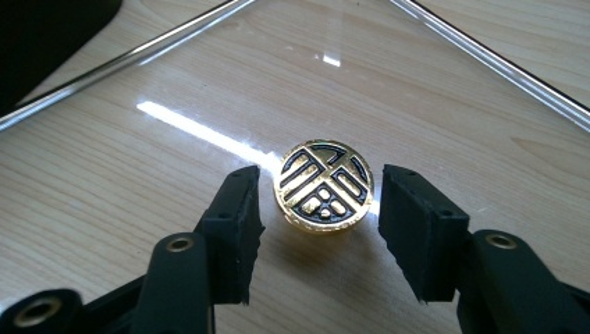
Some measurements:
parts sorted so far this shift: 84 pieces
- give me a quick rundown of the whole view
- Two black gripper fingers are open on either side of a round gold piece with a dark geometric pattern. It sits on a glossy light wood-grain surface with bright light reflections. Shiny rods run across the upper left and upper right, and part of something black shows in the top left corner.
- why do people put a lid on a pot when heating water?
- A lid traps heat and steam, so the water boils faster and uses less energy.
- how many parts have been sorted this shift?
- 84 pieces
- Along the viewing direction, how far away is pixel (505, 295) in centimetres?
- From the lens, pixel (505, 295) is about 5.1cm away.
- I want to know how far the gold knob located at (323, 185) is from the camera. I need it in centimetres.
- From the viewpoint of this photo, the gold knob located at (323, 185) is 9.2cm away.
- Which is further into the scene, pixel (107, 240) or pixel (231, 237)?
- Between pixel (231, 237) and pixel (107, 240), the one that lies farther from the camera is pixel (107, 240).
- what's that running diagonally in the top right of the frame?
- It's a thin, shiny silver rod or strip that looks like metal.
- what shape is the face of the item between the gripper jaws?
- Its face is round, like a disc.
